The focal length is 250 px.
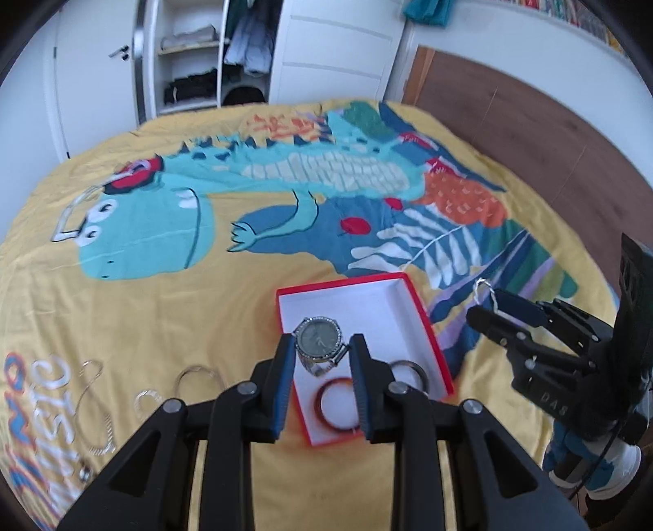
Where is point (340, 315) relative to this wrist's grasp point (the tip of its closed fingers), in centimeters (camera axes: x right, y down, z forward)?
(2.5, 2.3, 23.1)

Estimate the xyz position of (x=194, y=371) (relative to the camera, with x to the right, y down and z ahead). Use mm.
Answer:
(-168, 124, 279)

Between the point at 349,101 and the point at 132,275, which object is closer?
the point at 132,275

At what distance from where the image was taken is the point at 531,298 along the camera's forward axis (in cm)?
39.6

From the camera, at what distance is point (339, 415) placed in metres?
0.278

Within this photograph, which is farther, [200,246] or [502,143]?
[502,143]

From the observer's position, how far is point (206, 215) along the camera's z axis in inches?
17.42

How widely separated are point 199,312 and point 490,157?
1.139 metres

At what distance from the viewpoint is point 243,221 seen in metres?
0.447

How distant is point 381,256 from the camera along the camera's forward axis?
1.403 feet

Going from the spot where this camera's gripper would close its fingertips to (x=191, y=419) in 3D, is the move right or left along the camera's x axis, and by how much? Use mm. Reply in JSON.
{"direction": "left", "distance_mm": 42}

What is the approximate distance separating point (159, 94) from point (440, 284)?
159.8cm

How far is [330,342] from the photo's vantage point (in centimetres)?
11.6

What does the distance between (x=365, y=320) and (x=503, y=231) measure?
0.426m

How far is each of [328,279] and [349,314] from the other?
2.60 inches

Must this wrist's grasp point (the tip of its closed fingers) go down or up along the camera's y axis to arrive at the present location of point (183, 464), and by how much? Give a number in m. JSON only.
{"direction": "down", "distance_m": 0.017}

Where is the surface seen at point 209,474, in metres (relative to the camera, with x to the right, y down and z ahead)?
(-0.026, 0.045, 0.039)

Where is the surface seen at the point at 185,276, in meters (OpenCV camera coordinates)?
(-0.219, 0.001, 0.355)

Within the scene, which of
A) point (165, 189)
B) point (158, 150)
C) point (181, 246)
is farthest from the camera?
point (158, 150)

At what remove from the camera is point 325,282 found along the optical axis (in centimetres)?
35.3

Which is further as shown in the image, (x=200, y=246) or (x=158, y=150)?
(x=158, y=150)

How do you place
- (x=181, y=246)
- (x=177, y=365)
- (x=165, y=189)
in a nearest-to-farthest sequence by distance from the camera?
(x=177, y=365), (x=181, y=246), (x=165, y=189)

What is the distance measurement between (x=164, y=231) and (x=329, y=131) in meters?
0.648

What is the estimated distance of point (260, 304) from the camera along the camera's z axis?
13.85 inches

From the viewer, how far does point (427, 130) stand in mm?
755

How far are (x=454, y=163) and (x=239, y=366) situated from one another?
0.798 metres

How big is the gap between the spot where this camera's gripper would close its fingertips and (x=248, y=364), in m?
0.211
